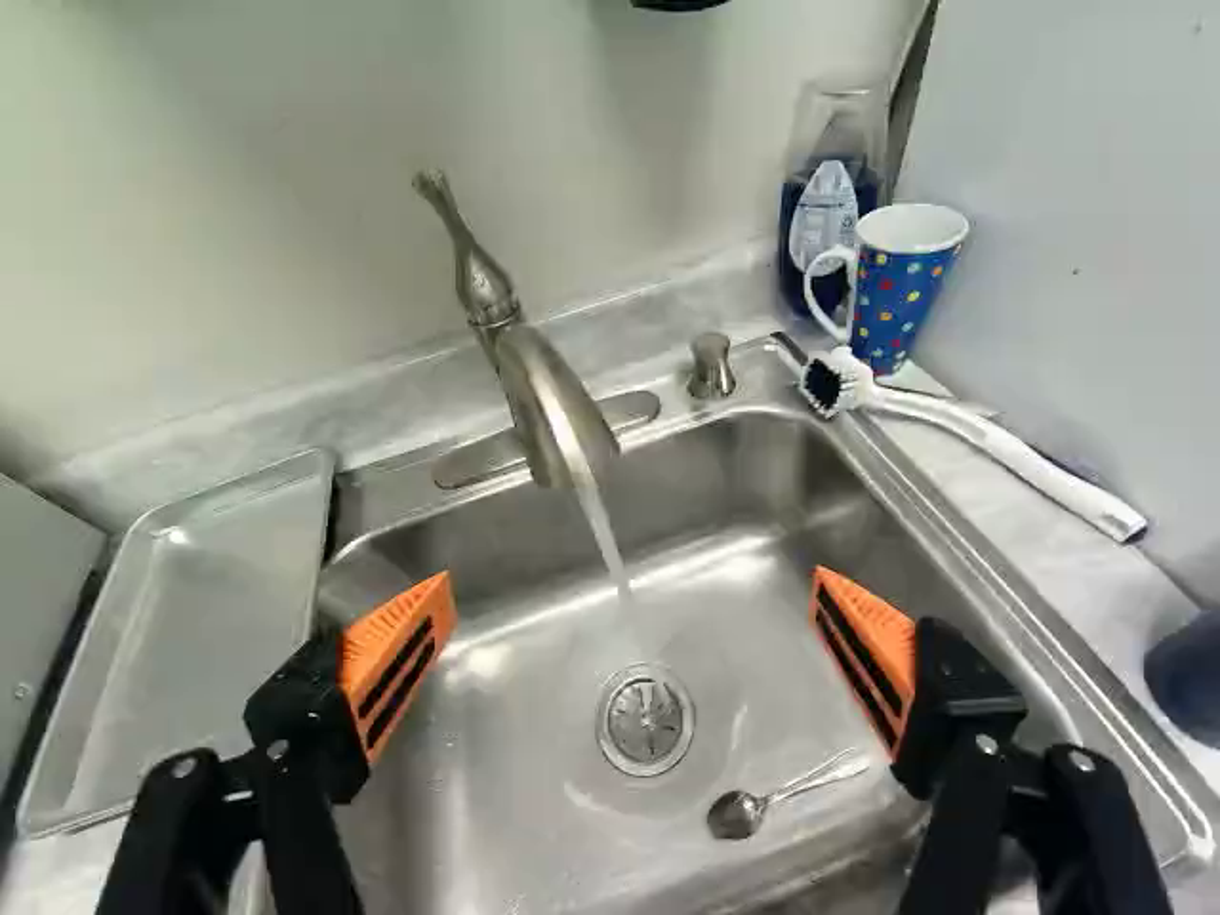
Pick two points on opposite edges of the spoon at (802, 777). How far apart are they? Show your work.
Physical size ≈ 16.4 cm
Opposite edges: (710, 830), (854, 749)
Apparent size = √((854 - 710)² + (830 - 749)²) = 165 px
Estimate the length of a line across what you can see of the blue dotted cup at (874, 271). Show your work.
Physical size ≈ 10.4 cm
Opposite edges: (829, 249), (933, 301)
Apparent size = √((933 - 829)² + (301 - 249)²) = 116 px
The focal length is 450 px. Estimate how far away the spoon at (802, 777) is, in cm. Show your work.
Distance = focal length · physical size / apparent size = 450 · 16.4 / 165 = 44.7 cm
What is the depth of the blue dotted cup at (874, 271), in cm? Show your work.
Distance = focal length · physical size / apparent size = 450 · 10.4 / 116 = 40.3 cm
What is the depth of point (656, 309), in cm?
51.9
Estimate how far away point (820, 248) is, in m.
0.46
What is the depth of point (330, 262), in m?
0.41
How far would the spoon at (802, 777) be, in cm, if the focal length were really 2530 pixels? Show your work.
Distance = focal length · physical size / apparent size = 2530 · 16.4 / 165 = 251.5 cm
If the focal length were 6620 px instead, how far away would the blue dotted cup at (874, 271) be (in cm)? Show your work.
Distance = focal length · physical size / apparent size = 6620 · 10.4 / 116 = 593.5 cm
